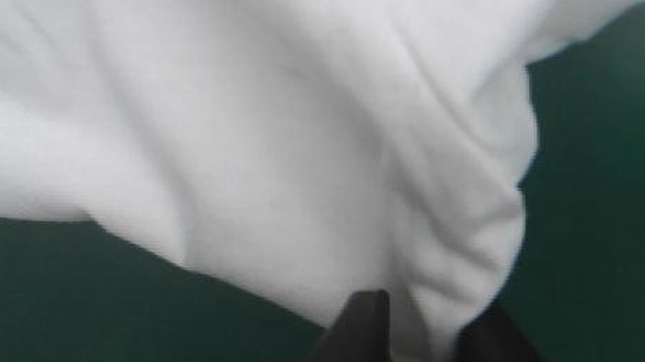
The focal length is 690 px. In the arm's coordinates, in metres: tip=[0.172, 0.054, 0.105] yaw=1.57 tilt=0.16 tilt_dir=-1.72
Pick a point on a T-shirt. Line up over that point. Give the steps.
T-shirt: pixel (251, 68)
Going straight down, the gripper lands at: (443, 264)
Error right in the picture ≈ -0.037 m
Error up in the picture ≈ 0.043 m
Picture right, in the arm's axes = (cos(yaw), sin(yaw)) = (cos(1.57), sin(1.57)) = (0.001, 1.000)
Picture up, in the arm's axes = (-sin(yaw), cos(yaw)) = (-1.000, 0.001)
Move = error right × picture right + error up × picture up = -0.037 × (0.001, 1.000) + 0.043 × (-1.000, 0.001) = (-0.043, -0.037) m
Target = tip + move = (0.172, 0.054) + (-0.043, -0.037) = (0.129, 0.017) m
Length of the move = √((-0.043)² + (-0.037)²) = 0.057 m
Lined up to begin with (within 0.02 m)? 0.057 ≥ 0.02, so no
